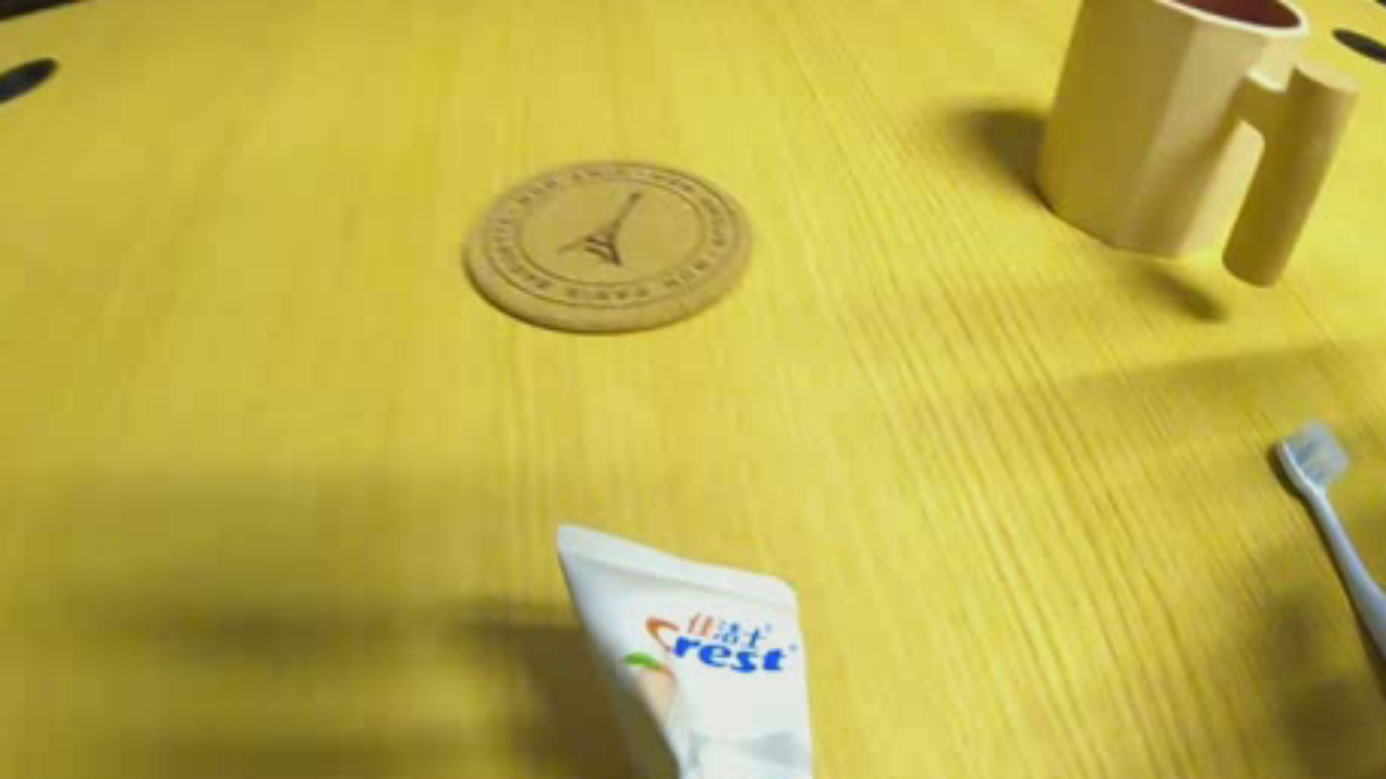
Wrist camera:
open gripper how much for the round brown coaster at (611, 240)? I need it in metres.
Around 0.087m.
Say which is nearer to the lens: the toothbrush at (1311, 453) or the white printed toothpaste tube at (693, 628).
The white printed toothpaste tube.
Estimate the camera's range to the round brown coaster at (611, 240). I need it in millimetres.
Around 288mm.
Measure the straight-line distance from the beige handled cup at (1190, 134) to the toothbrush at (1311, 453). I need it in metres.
Around 0.120m.
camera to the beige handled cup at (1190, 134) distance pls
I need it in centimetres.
Around 27.3cm.
